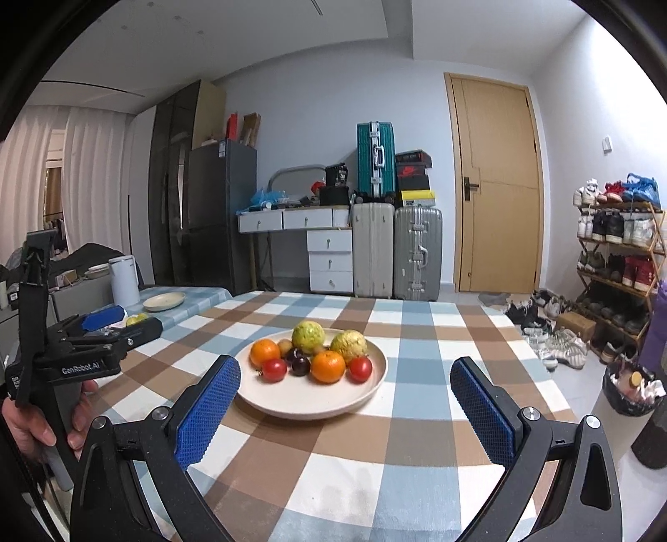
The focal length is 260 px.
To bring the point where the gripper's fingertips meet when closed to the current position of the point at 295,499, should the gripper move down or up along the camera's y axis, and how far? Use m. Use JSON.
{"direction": "down", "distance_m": 0.131}

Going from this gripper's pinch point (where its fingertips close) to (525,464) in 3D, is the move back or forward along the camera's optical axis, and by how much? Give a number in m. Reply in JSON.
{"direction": "back", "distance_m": 0.087}

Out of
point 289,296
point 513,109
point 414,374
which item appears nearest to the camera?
point 414,374

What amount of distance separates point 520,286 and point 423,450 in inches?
126.71

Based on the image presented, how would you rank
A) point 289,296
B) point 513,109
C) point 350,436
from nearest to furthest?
point 350,436, point 289,296, point 513,109

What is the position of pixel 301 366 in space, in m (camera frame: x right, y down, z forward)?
(-0.056, 0.103, 0.323)

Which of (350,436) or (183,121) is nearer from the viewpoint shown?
(350,436)

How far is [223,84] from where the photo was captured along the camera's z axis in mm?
2498

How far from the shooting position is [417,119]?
2.328m

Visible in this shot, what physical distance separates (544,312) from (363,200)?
1.970 m

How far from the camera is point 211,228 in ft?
7.621

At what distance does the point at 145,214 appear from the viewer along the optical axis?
258.4cm

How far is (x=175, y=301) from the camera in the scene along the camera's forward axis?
0.892 meters

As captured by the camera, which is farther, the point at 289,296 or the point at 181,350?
the point at 289,296

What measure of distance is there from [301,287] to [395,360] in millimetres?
2384

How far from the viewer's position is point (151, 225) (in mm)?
2584

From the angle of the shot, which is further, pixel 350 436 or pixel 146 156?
pixel 146 156

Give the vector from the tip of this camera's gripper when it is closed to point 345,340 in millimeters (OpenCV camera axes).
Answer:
(1, 33, 208)

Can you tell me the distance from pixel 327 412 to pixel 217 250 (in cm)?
253.5

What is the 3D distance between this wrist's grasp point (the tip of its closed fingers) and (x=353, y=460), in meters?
0.135

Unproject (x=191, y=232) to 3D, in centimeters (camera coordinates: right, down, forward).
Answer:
(-167.7, -61.7, 240.2)

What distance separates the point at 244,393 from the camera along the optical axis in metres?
0.269

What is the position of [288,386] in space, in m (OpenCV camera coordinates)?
(-0.071, 0.124, 0.300)

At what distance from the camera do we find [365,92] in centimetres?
231.5

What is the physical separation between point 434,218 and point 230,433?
1.950m

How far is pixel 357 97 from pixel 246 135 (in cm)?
138.9

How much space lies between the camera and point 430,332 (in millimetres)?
455
